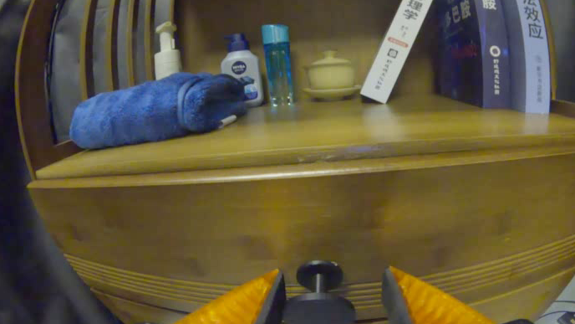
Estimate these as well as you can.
Between the rolled blue towel near 155,109 and the pale lidded pot near 331,74, the more distant from the lens is the pale lidded pot.
Between pixel 256,54 and pixel 394,38, the more distant from the lens is pixel 256,54.
Between pixel 353,104 and pixel 479,259, the more distant from the lens is pixel 353,104.
Between pixel 170,211 and pixel 262,114, the more distant from the lens is pixel 262,114.
